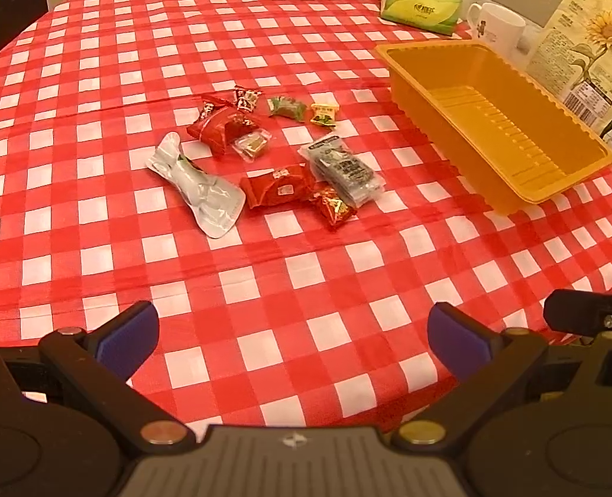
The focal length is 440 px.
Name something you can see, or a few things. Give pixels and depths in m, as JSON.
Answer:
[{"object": "worktop", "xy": [305, 262], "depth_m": 0.368}]

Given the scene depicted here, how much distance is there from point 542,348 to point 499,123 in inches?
21.49

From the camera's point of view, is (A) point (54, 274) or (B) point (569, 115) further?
(B) point (569, 115)

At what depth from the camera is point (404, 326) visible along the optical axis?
1.157ft

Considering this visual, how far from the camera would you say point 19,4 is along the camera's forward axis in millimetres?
2006

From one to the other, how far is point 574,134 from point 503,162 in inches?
4.39

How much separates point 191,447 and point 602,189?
622 mm

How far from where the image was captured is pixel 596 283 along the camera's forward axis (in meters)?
0.41

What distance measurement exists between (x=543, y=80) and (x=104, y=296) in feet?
2.27

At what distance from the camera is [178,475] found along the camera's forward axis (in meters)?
0.05

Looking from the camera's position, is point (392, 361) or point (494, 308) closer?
point (392, 361)

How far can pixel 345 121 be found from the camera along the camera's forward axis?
494 mm

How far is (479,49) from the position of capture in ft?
1.85

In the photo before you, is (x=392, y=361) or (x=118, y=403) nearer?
(x=118, y=403)

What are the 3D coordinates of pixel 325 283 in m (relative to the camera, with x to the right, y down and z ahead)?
(0.016, 0.029, 0.364)

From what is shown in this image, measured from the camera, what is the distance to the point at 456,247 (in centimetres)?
40.4

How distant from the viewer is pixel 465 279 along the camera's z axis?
0.39 meters

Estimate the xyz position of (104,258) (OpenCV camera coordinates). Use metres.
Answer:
(-0.169, 0.011, 0.344)
